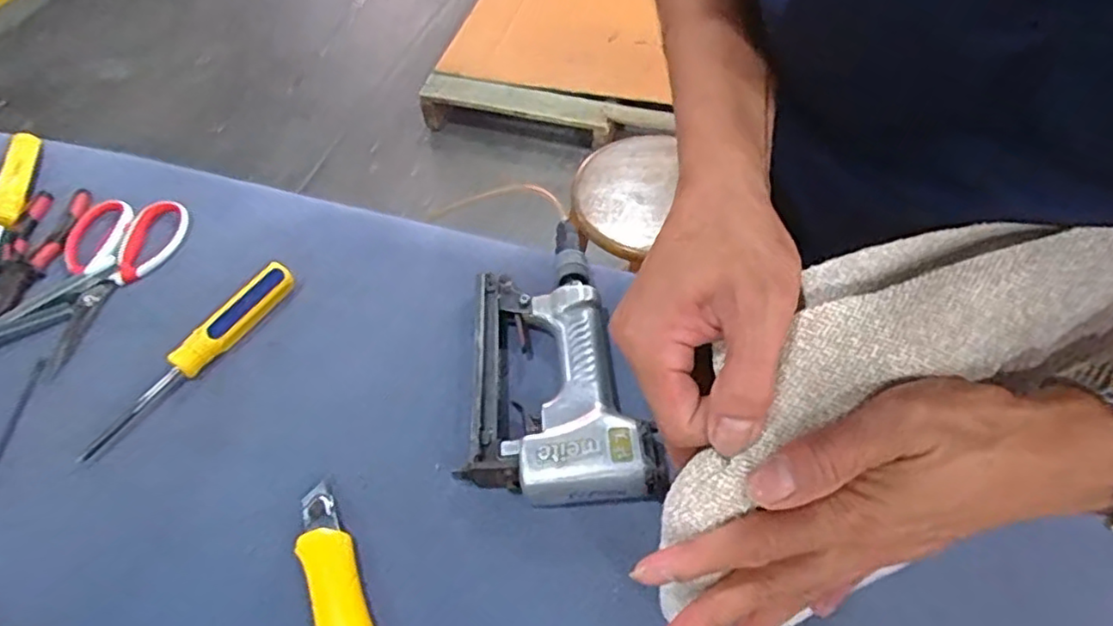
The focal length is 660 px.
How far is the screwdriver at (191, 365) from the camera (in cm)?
50.7
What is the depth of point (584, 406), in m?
0.466
